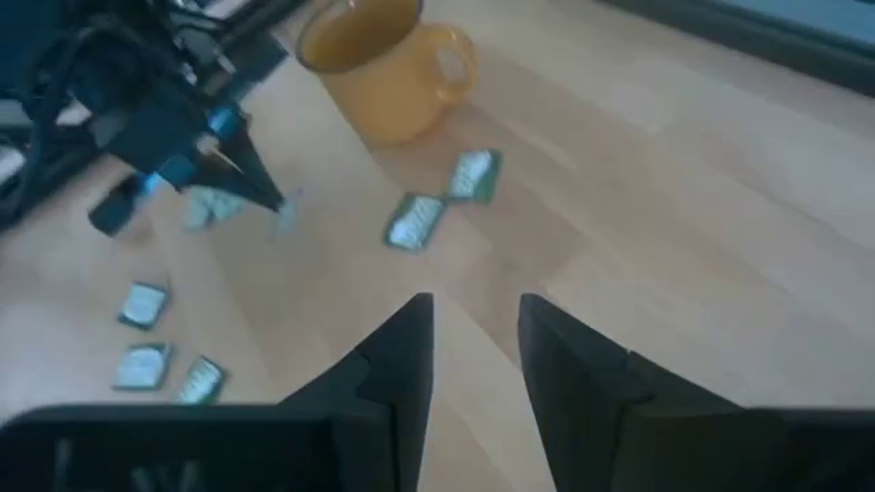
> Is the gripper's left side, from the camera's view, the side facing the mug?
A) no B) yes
B) yes
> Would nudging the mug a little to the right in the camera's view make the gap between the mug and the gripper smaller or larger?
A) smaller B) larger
A) smaller
